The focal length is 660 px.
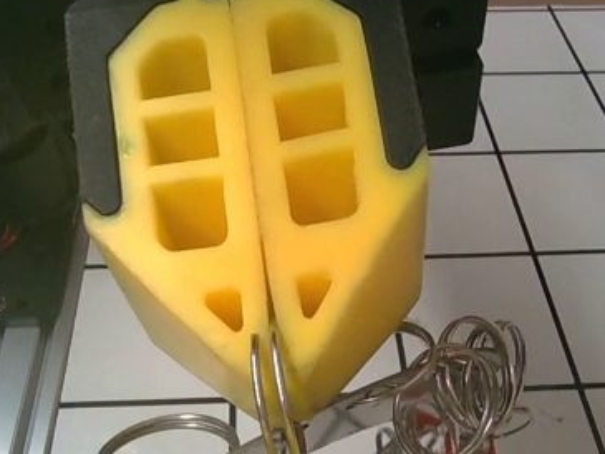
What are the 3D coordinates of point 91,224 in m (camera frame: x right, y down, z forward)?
(-0.030, 0.000, 0.094)

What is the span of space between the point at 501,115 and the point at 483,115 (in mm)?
15

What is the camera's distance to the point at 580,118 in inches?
21.21

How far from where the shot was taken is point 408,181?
0.303 ft

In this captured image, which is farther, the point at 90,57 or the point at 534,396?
the point at 534,396

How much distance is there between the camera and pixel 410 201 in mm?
91

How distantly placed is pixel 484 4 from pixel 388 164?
2.57 inches

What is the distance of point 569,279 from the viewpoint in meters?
0.427

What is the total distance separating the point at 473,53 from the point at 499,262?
30.9cm

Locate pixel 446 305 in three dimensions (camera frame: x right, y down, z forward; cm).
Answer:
(9.1, 5.0, 41.2)

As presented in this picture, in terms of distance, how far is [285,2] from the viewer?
0.337 feet

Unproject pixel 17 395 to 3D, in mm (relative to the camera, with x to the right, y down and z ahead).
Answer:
(-163, 96, 362)

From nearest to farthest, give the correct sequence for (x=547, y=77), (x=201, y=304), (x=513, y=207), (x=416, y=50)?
(x=201, y=304)
(x=416, y=50)
(x=513, y=207)
(x=547, y=77)

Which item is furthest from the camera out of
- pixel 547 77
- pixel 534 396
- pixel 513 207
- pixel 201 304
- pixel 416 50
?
pixel 547 77

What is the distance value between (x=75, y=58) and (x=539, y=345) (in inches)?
13.96

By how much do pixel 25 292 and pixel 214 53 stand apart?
1.135ft

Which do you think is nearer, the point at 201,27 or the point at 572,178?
the point at 201,27

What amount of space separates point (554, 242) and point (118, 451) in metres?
0.311

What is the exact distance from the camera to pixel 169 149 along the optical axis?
0.100m

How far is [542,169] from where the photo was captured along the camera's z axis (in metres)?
0.497

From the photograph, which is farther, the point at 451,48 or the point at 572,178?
the point at 572,178

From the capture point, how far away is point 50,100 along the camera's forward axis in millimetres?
142

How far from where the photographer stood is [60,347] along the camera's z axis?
1.260ft
